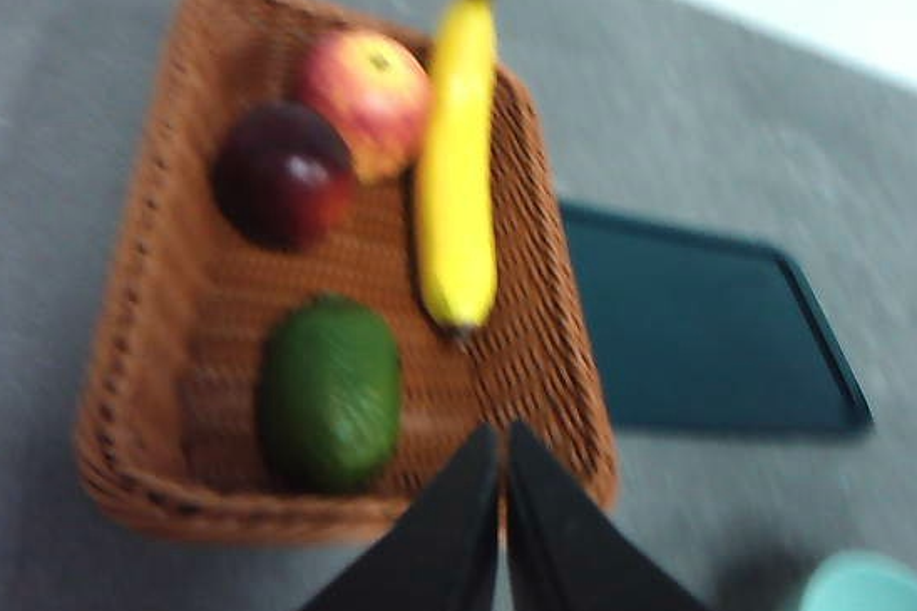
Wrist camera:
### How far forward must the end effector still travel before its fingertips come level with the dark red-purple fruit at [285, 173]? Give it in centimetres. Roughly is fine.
21 centimetres

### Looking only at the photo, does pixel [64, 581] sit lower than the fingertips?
yes

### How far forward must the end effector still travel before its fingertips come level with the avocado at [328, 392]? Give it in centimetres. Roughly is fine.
14 centimetres

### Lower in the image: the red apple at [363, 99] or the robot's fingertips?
the robot's fingertips

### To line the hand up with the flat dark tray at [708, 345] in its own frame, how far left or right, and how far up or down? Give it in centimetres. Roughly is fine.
13 centimetres to the right, 15 centimetres down

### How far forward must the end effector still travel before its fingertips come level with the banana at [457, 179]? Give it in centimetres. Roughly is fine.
27 centimetres

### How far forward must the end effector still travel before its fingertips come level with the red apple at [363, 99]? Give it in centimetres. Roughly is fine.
26 centimetres

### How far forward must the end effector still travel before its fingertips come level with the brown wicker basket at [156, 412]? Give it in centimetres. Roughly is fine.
13 centimetres

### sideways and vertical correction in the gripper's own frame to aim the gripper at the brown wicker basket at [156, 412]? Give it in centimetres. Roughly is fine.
12 centimetres to the left, 7 centimetres down

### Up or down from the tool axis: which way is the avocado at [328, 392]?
down

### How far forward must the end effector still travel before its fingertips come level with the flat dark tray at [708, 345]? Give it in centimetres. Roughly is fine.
33 centimetres

